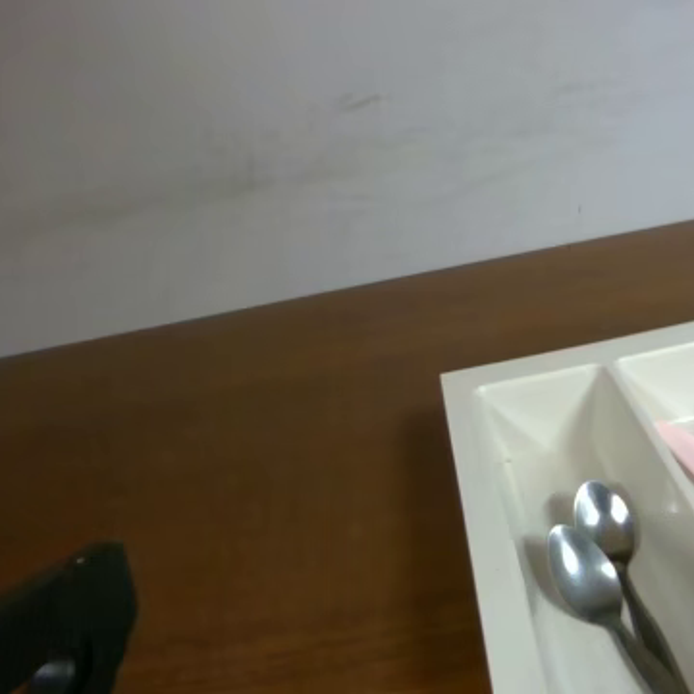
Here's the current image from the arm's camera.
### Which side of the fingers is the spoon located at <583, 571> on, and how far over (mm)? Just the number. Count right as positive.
64

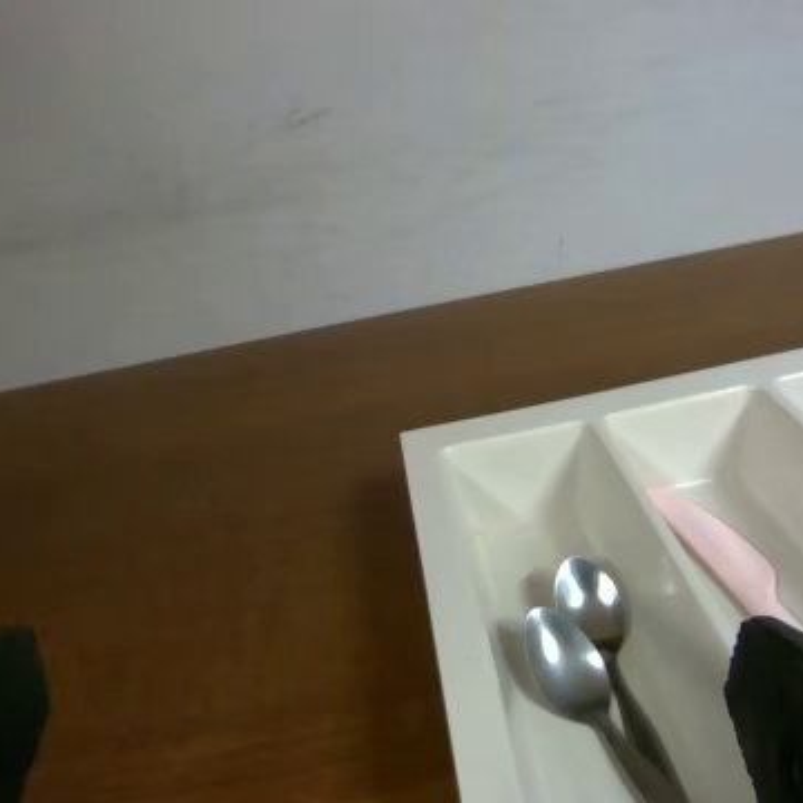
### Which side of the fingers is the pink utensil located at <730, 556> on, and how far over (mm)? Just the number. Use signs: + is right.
147

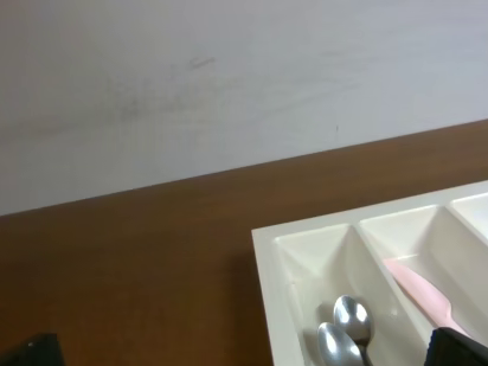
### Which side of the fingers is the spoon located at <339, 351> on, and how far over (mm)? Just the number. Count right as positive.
64

